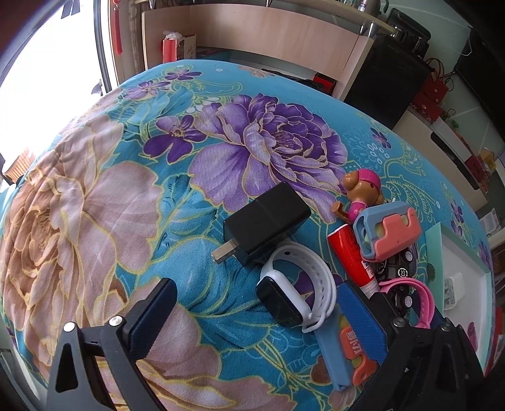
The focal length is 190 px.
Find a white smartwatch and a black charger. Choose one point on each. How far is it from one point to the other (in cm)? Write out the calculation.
White smartwatch: at (277, 294), depth ≈ 10.6 cm
Black charger: at (255, 230), depth ≈ 11.3 cm
Gap in the image plane ≈ 3.9 cm
Depth gap = 11.3 - 10.6 = 0.7 cm
Distance = sqrt(gap in the image plane^2 + depth gap^2) = sqrt(3.9^2 + 0.7^2) = 4.0 cm
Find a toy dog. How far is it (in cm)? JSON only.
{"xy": [362, 183], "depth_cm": 15.9}
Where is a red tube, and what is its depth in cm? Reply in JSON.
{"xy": [342, 242], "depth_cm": 14.4}
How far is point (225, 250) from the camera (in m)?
0.117
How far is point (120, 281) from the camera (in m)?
0.112
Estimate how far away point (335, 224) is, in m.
0.170
